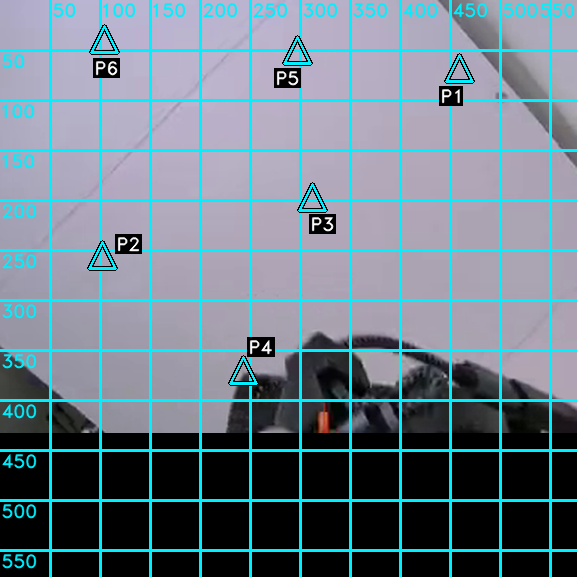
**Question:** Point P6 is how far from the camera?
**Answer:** Point P6 sits about 794 mm away.

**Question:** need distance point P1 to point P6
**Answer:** Close to 480 mm.

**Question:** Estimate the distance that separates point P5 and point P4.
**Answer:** Approximately 461 mm.

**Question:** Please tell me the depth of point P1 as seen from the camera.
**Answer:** Estimated at 823 mm.

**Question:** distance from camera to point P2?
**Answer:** It's about 830 mm away.

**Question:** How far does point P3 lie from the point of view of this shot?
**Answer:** Its depth is about 835 mm.

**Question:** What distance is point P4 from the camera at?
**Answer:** The depth is 861 mm.

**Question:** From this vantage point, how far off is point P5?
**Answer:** About 808 mm from the camera.

